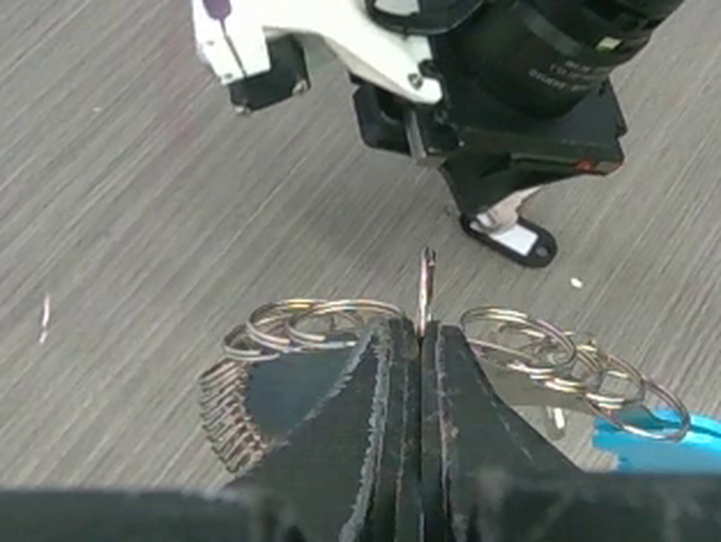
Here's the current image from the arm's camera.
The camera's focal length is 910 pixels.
Query: What is the depth value of the spot at <123, 294>? A rough figure will do.
Result: About 42 centimetres.
Query: What distance separates the spot at <61, 462> from the spot at <160, 478>? A rough figure will do.
Result: About 4 centimetres.
Query: Which is nearer in depth, the spot at <480, 160> or the spot at <224, 74>?
Result: The spot at <224, 74>.
Query: I need the depth offset of the spot at <61, 462> relative to the spot at <489, 111>, please. A rough figure will do.
Result: About 10 centimetres.
Query: Give the depth of the spot at <160, 478> relative to the camera. A rough figure will do.
Result: About 38 centimetres.
Query: i need the depth for the spot at <461, 443>
A rough figure will do.
Result: About 9 centimetres.
Query: I want to know how far the spot at <461, 443> is from the spot at <489, 111>. A rough figure will do.
Result: About 21 centimetres.
